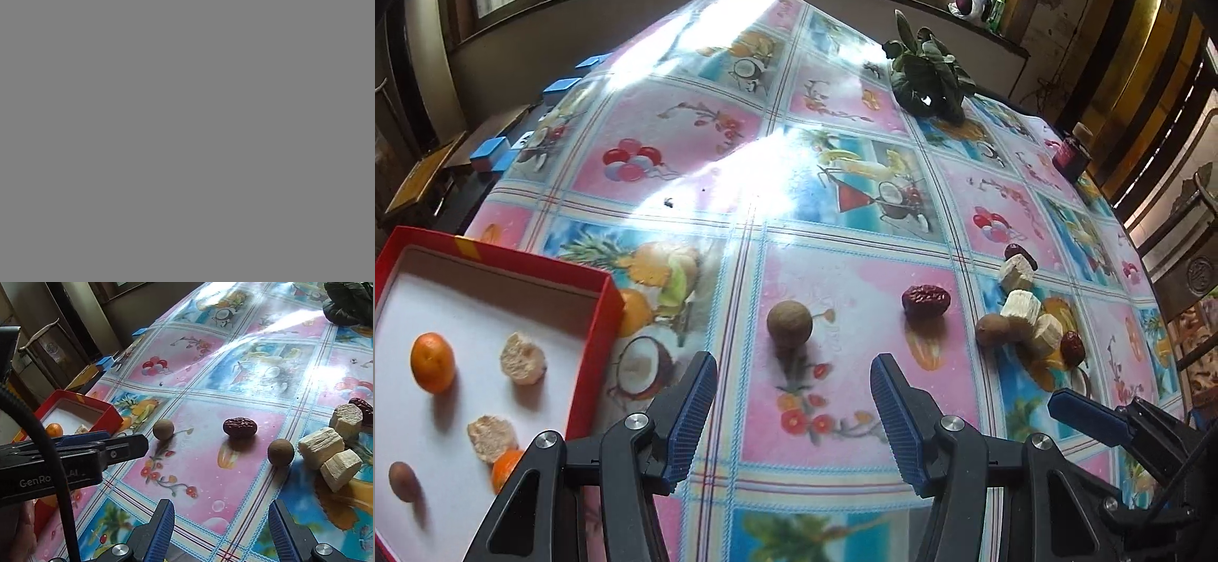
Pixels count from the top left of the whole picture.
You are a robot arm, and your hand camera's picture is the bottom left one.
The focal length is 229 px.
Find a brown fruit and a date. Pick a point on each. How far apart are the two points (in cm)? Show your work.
Brown fruit: pixel (281, 451), depth ≈ 16.4 cm
Date: pixel (239, 428), depth ≈ 19.6 cm
Difference across the image ≈ 3.4 cm
Depth difference = 19.6 − 16.4 = 3.2 cm
Straight-line distance = √(difference across the image² + depth difference²) = √(3.4² + 3.2²) = 4.7 cm
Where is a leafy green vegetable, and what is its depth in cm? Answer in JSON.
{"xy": [356, 295], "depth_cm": 26.0}
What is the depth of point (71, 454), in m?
0.100
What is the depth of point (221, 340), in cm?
34.7
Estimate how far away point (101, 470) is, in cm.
11.4
